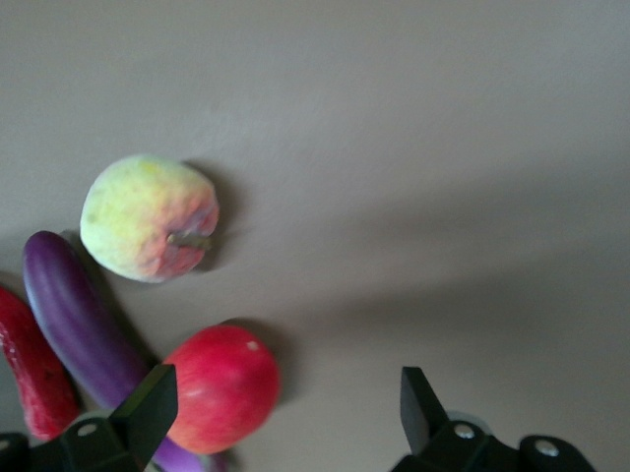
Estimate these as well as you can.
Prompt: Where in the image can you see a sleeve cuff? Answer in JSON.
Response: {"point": null}

